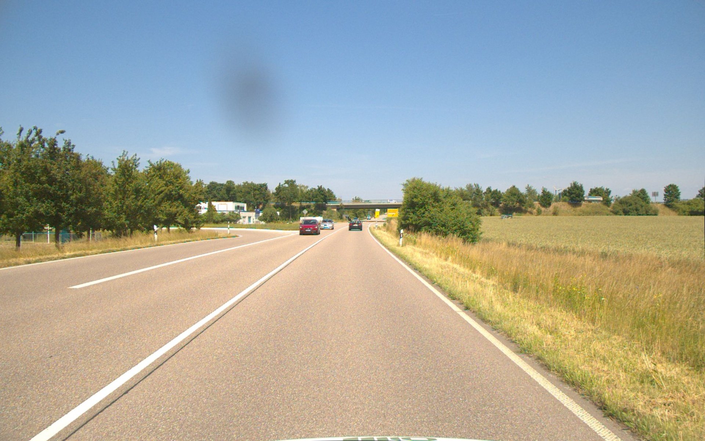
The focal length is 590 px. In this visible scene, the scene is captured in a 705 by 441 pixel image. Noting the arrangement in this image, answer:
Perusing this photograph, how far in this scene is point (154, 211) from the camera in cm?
4246

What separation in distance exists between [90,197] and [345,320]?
88.7ft

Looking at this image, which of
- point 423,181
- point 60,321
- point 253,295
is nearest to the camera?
point 60,321

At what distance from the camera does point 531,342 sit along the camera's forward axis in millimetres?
7032

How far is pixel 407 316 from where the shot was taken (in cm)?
936

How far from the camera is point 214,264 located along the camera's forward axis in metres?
19.2

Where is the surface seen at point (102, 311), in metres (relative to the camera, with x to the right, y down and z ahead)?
(-4.11, 1.44, 9.51)

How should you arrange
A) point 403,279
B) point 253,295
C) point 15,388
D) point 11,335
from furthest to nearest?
point 403,279 > point 253,295 > point 11,335 > point 15,388

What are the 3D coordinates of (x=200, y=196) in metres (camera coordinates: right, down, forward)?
(-13.77, -1.75, 51.84)

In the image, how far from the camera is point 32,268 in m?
16.6

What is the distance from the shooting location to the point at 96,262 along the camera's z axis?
1915 cm

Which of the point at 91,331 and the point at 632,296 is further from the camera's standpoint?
the point at 632,296

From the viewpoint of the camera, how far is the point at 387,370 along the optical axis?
241 inches

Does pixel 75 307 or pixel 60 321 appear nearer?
pixel 60 321

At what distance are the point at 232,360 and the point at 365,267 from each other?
489 inches

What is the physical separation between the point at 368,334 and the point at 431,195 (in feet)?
156

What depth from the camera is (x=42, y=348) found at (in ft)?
22.4

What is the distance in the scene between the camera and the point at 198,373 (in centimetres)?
585

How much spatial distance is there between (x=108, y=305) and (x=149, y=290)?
2091mm

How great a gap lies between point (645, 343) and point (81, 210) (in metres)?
30.0

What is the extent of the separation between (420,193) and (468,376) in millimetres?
49137

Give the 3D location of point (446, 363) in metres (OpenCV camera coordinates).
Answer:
(0.95, 1.50, 6.34)

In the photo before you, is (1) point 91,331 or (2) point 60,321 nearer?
(1) point 91,331
